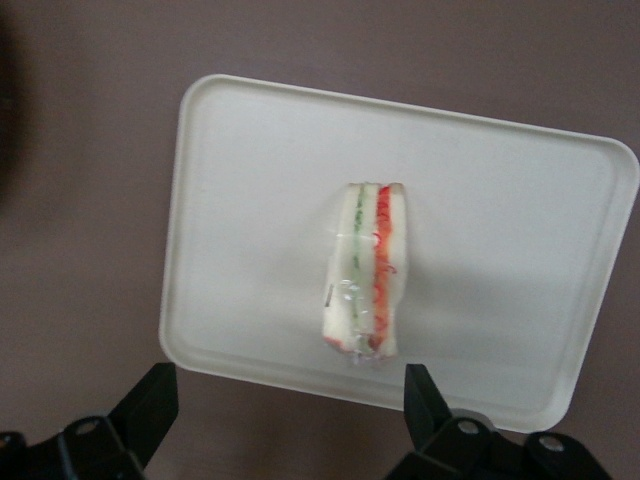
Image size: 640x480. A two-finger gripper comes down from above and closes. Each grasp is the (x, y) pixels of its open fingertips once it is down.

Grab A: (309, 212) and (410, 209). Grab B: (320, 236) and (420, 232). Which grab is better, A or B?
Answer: B

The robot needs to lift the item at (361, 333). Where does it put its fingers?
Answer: [[318, 268], [416, 279]]

